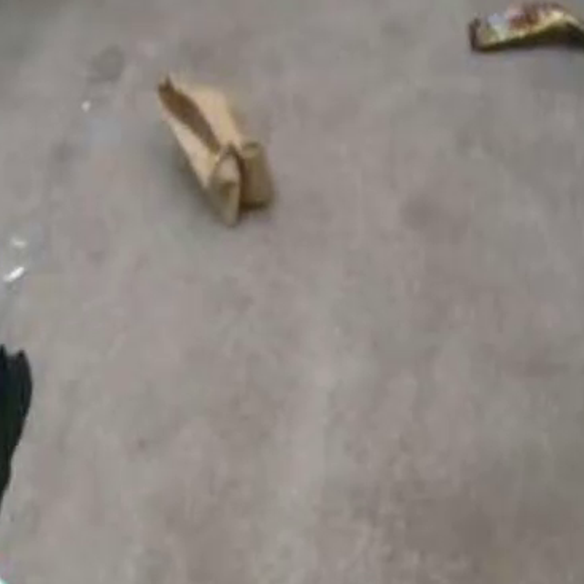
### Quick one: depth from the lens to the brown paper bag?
About 81.2 cm from the camera.

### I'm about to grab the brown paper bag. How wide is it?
It measures about 6.4 cm.

